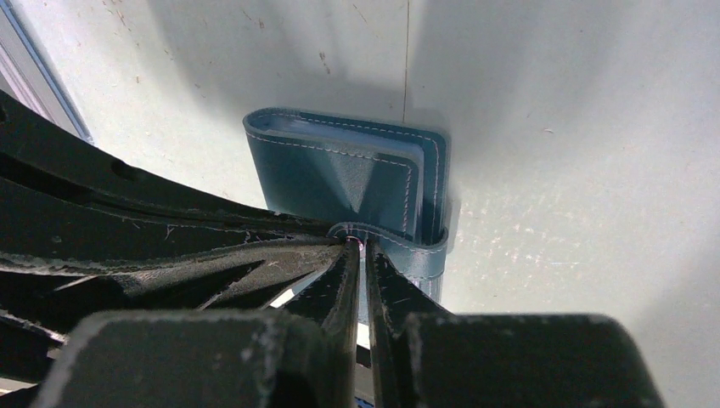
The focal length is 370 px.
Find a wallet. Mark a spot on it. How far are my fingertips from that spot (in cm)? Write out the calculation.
Where the fingertips would meet: at (361, 247), depth ≈ 14.9 cm
Wallet: at (353, 172), depth ≈ 12.8 cm
Forward = object depth − fingertip depth = 12.8 − 14.9 = -2.1 cm
Right of the fingertips ≈ -0.3 cm
Down from the fingertips ≈ -2.9 cm
Straight-line distance = √(forward² + right² + down²) = √((-2.1)² + (-0.3)² + (-2.9)²) = 3.6 cm
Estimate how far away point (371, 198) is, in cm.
13.2
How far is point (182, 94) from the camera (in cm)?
16.7
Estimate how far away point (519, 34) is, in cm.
9.5
